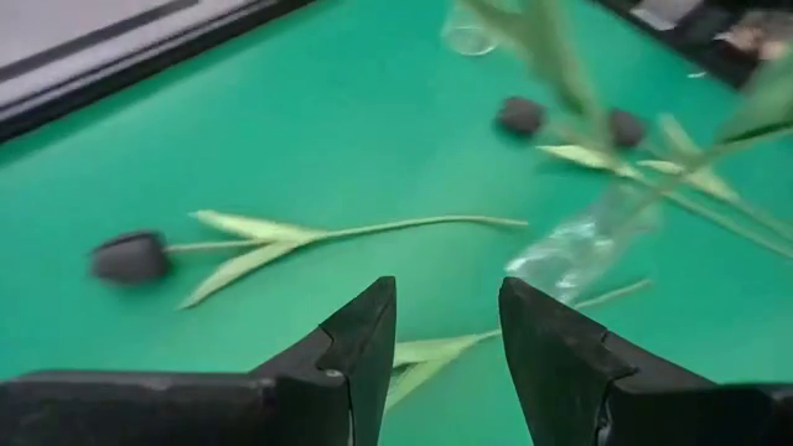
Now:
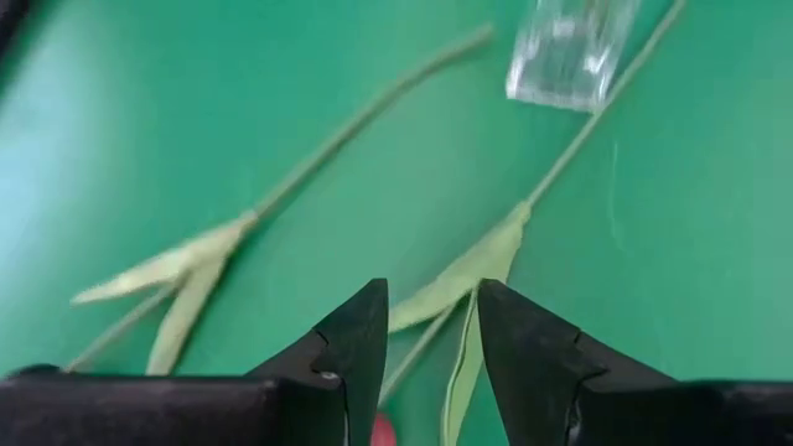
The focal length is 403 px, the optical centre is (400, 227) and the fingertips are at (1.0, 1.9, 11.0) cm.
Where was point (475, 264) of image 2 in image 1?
[423, 350]
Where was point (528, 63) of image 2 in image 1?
[528, 261]
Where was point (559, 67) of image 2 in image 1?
[544, 275]
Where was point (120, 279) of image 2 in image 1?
[227, 218]
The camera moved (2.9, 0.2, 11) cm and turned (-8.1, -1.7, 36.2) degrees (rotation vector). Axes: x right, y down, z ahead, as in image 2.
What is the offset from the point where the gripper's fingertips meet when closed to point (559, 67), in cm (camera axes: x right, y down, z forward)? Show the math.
Match in image 1: (544, 275)
Lens distortion: small
With the camera's turn undone = (544, 275) rotated by (8.1, 1.7, -36.2) degrees = (541, 122)
Shift in y = 122 - 67 = 55 px
Pixels from centre = 122 - 227 = -105 px
Depth = (focal length · move down - pixels from centre · move ahead) / shift = (403 · 0.2 - (-105) · 11) / 55 = (80.6 - (-1155)) / 55 = 1235.6 / 55 = 22.5 cm
Right of the camera = (x - centre x) · depth / focal length = (559 - 400) · 22.5 / 403 = 8.9 cm
Down from the camera = (y - centre y) · depth / focal length = (67 - 227) · 22.5 / 403 = -8.9 cm
Offset = (right, down, depth) - fingertips = (8.9, -8.9, 22.5) - (1.0, 1.9, 11.0) = (7.9, -10.8, 11.5) cm
Between the fingers? no
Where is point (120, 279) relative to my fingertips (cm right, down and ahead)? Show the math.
Match in image 1: (227, 218)
Lens distortion: small
With the camera's turn undone = (227, 218) rotated by (8.1, 1.7, -36.2) degrees = (251, 264)
Shift in x = 251 - 120 = 131 px
Pixels from centre = 251 - 400 = -149 px
Depth = (focal length · move right - pixels from centre · move ahead) / shift = (403 · 2.9 - (-149) · 11) / 131 = (1168.7 - (-1639)) / 131 = 2807.7 / 131 = 21.4 cm
Right of the camera ≈ -15.0 cm
Down from the camera ≈ 2.8 cm
Offset = (right, down, depth) - fingertips = (-15.0, 2.8, 21.4) - (1.0, 1.9, 11.0) = (-16.0, 0.9, 10.4) cm
Between the fingers? no
